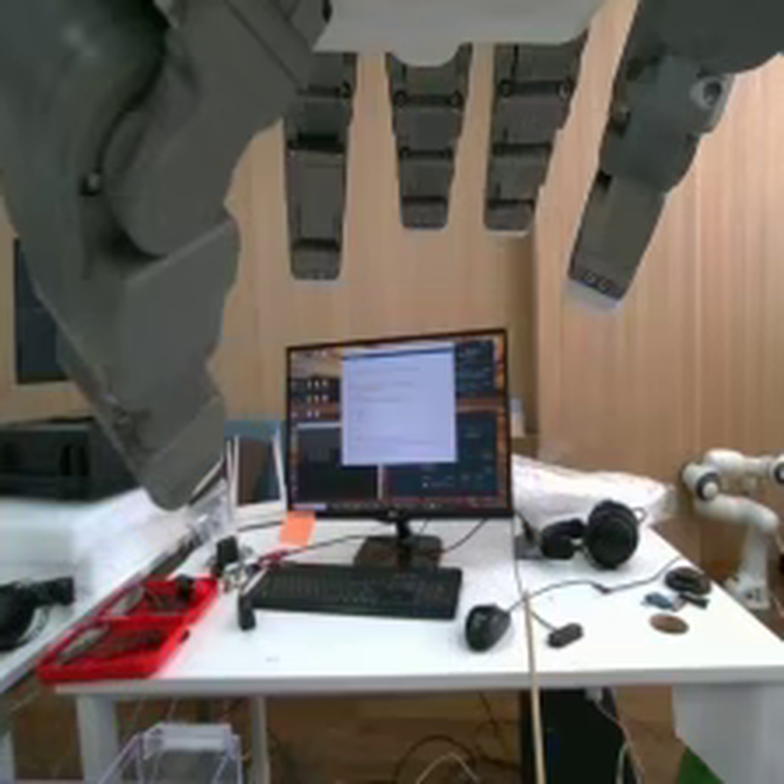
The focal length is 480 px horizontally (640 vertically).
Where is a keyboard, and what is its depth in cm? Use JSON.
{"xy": [379, 593], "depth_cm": 95.9}
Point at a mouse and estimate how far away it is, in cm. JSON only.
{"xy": [484, 624], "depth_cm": 79.4}
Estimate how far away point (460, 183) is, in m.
2.735
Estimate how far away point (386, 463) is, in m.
1.129
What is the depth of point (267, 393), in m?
2.829
